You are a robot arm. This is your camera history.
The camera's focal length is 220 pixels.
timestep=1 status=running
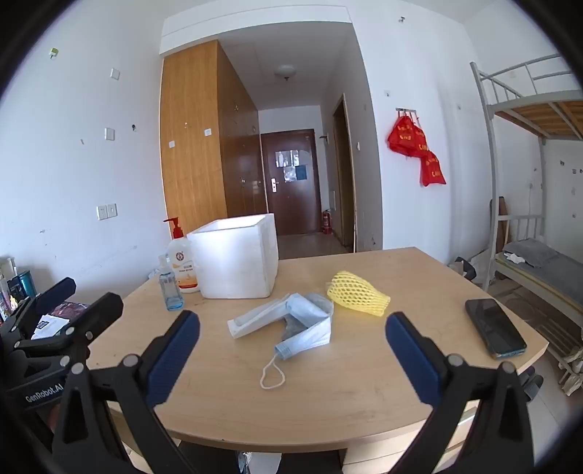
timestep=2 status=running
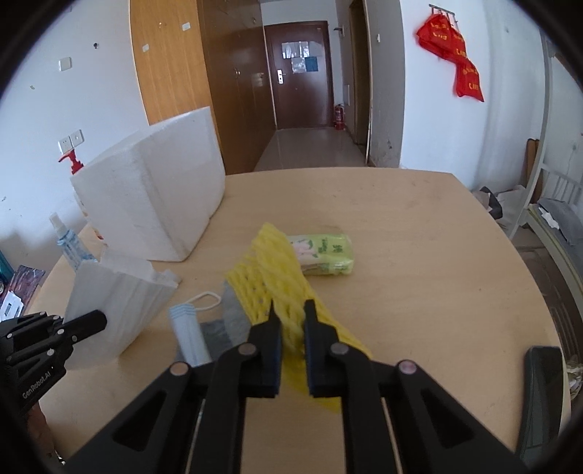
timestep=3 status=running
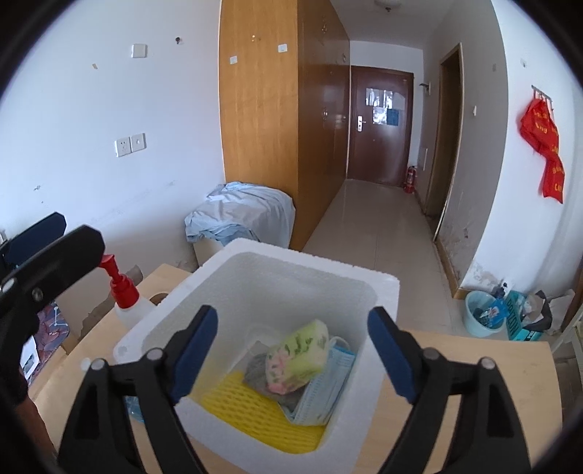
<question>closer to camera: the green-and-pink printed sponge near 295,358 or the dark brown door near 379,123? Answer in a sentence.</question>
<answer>The nearer to the camera, of the green-and-pink printed sponge near 295,358 and the dark brown door near 379,123, is the green-and-pink printed sponge.</answer>
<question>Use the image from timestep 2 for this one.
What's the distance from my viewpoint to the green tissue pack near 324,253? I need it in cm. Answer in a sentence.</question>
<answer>The depth of the green tissue pack near 324,253 is 22 centimetres.</answer>
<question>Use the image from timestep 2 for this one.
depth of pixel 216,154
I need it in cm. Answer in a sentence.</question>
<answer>The camera sees pixel 216,154 at a depth of 32 centimetres.</answer>
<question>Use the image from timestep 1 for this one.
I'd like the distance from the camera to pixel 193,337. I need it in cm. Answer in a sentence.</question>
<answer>Looking through the camera, pixel 193,337 is about 10 centimetres away.</answer>
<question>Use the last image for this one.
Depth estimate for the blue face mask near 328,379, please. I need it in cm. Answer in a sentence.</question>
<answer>Looking through the camera, the blue face mask near 328,379 is about 17 centimetres away.</answer>
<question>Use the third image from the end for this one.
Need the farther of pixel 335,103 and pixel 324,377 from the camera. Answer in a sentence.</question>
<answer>Of the pair pixel 335,103 and pixel 324,377, the one farther out is pixel 335,103.</answer>
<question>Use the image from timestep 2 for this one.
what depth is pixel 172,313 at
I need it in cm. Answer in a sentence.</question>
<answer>Looking through the camera, pixel 172,313 is about 15 centimetres away.</answer>
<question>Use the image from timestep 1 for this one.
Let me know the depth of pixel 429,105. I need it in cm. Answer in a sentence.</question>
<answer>The scene depth at pixel 429,105 is 138 centimetres.</answer>
